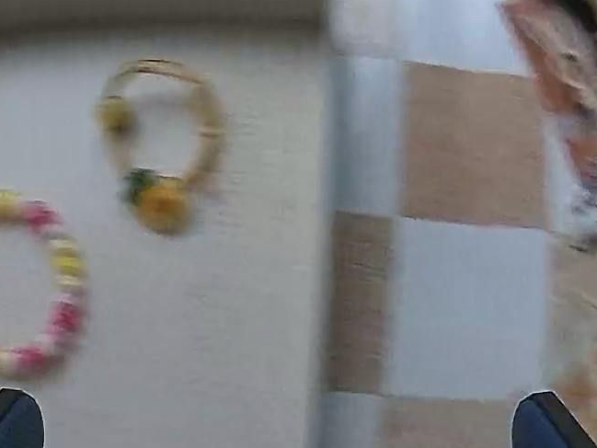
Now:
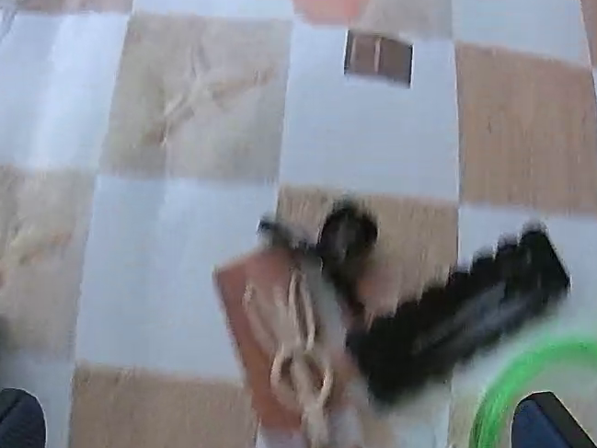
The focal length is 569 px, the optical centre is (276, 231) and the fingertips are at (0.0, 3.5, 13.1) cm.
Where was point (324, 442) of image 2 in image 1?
[594, 117]
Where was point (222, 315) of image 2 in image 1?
[509, 31]
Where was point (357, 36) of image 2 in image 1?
out of view
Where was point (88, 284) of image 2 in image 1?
[404, 9]
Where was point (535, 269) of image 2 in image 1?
out of view
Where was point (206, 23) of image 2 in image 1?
out of view
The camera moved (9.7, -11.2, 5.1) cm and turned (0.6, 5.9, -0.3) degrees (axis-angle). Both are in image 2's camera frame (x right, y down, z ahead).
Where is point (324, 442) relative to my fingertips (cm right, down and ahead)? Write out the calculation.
Match in image 1: (594, 117)
Lens distortion: too large to triangulate
Depth by eye ≈ 16.9 cm
Right of the camera ≈ 1.5 cm
Down from the camera ≈ 6.6 cm
Offset = (right, down, depth) - fingertips = (1.5, 6.6, 16.9) - (0.0, 3.5, 13.1) = (1.5, 3.1, 3.8) cm
Between the fingers? no
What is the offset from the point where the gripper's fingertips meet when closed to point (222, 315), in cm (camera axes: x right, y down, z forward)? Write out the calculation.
Match in image 1: (509, 31)
Lens distortion: too large to triangulate
Depth by eye ≈ 18.4 cm
Right of the camera = (x - centre x) · depth / focal length = (222 - 276) · 18.4 / 569 = -1.7 cm
Down from the camera = (y - centre y) · depth / focal length = (315 - 231) · 18.4 / 569 = 2.7 cm
Offset = (right, down, depth) - fingertips = (-1.7, 2.7, 18.4) - (0.0, 3.5, 13.1) = (-1.7, -0.8, 5.3) cm
Between the fingers? no
